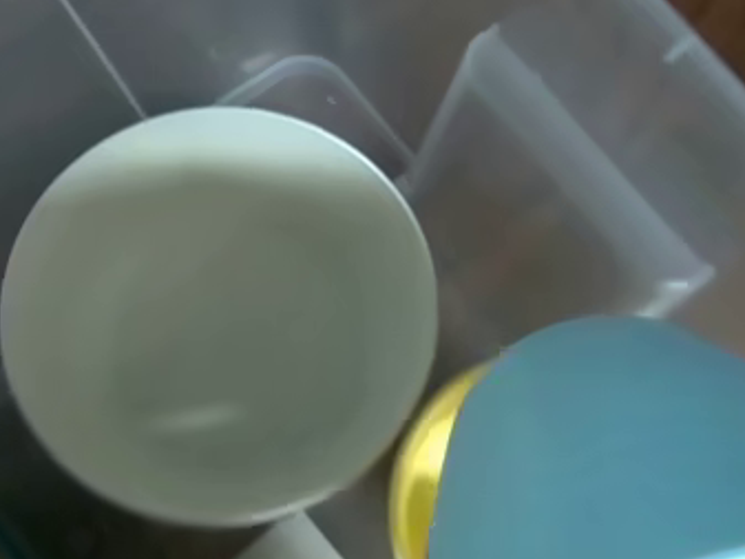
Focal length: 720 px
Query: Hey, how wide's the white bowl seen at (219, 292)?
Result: 12 cm
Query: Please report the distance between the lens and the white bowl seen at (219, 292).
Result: 21 cm
